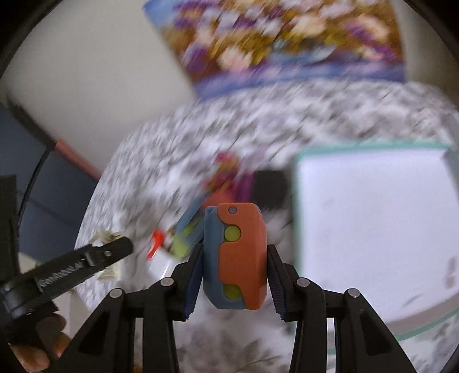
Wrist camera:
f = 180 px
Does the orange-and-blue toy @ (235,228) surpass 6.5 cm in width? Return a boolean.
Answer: false
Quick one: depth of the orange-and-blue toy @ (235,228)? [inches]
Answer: 4.3 in
